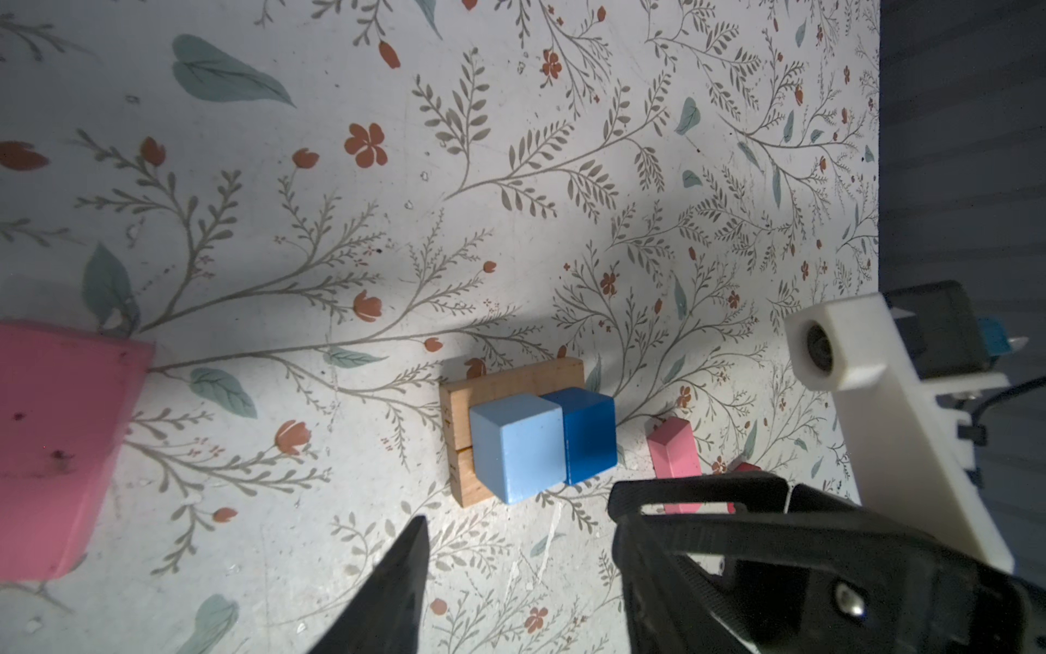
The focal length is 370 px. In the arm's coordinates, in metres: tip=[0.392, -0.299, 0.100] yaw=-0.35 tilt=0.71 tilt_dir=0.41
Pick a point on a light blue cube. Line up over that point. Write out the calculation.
Light blue cube: pixel (517, 447)
Spot straight below the gripper: (420, 448)
Error right in the picture ≈ 0.024 m
Error up in the picture ≈ 0.008 m
Picture right, in the arm's axes = (cos(yaw), sin(yaw)) = (cos(-0.35), sin(-0.35)) = (0.939, -0.343)
Picture up, in the arm's axes = (-sin(yaw), cos(yaw)) = (0.343, 0.939)
Move = error right * picture right + error up * picture up = 0.024 * (0.939, -0.343) + 0.008 * (0.343, 0.939) = (0.025, -0.001) m
Target = tip + move = (0.392, -0.299) + (0.025, -0.001) = (0.417, -0.300) m
Length of the move = sqrt(0.025^2 + (-0.001)^2) = 0.025 m
Lined up to begin with (within 0.02 m)? 0.025 >= 0.02, so no
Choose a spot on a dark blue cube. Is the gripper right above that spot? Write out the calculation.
Dark blue cube: pixel (588, 434)
Spot straight below the gripper: (420, 448)
Error right in the picture ≈ 0.060 m
Error up in the picture ≈ 0.007 m
Picture right, in the arm's axes = (cos(yaw), sin(yaw)) = (cos(-0.35), sin(-0.35)) = (0.939, -0.343)
Picture up, in the arm's axes = (-sin(yaw), cos(yaw)) = (0.343, 0.939)
Move = error right * picture right + error up * picture up = 0.060 * (0.939, -0.343) + 0.007 * (0.343, 0.939) = (0.059, -0.014) m
Target = tip + move = (0.392, -0.299) + (0.059, -0.014) = (0.451, -0.313) m
Length of the move = sqrt(0.059^2 + (-0.014)^2) = 0.061 m
Lined up (within 0.02 m)? 0.061 >= 0.02, so no
